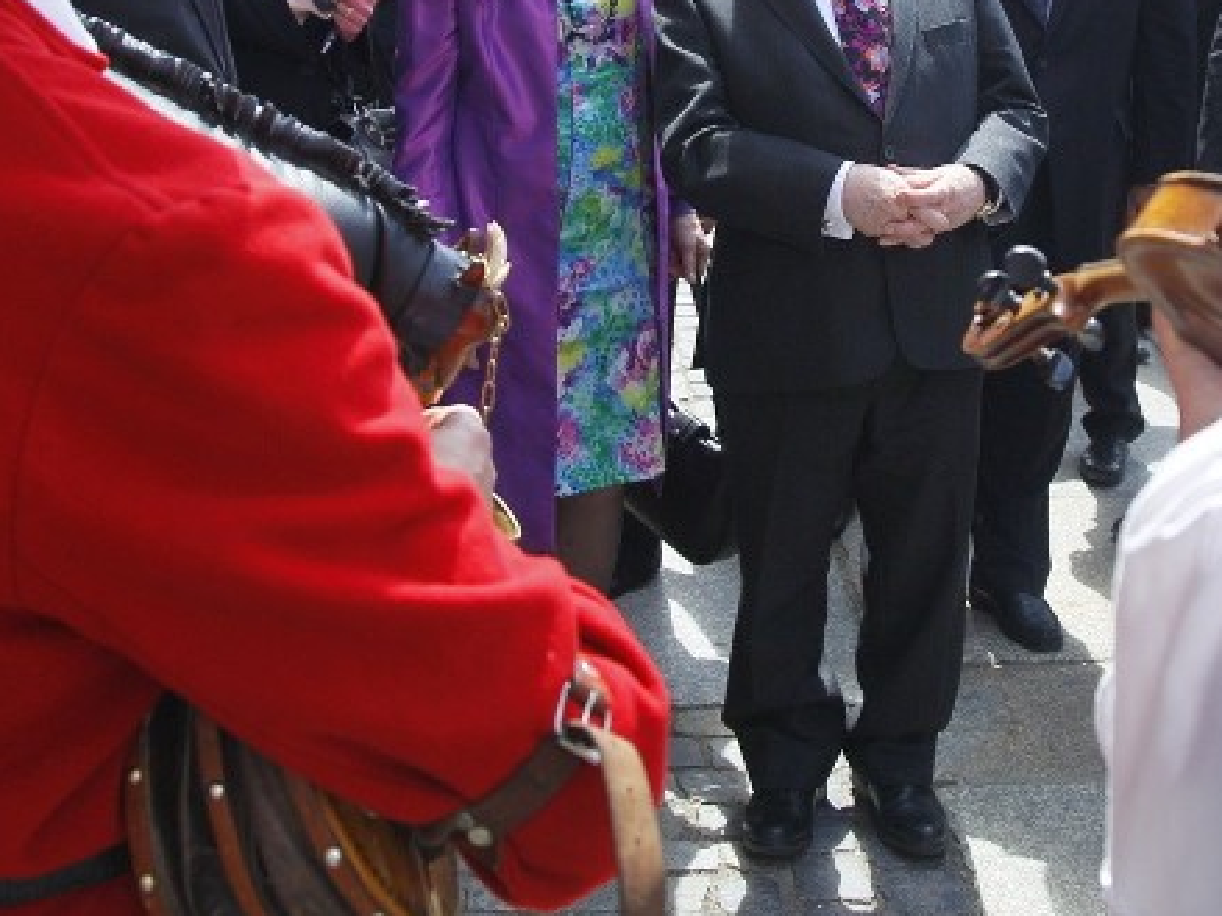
* **object width the dark trousers near (794, 558):** 0.33 metres
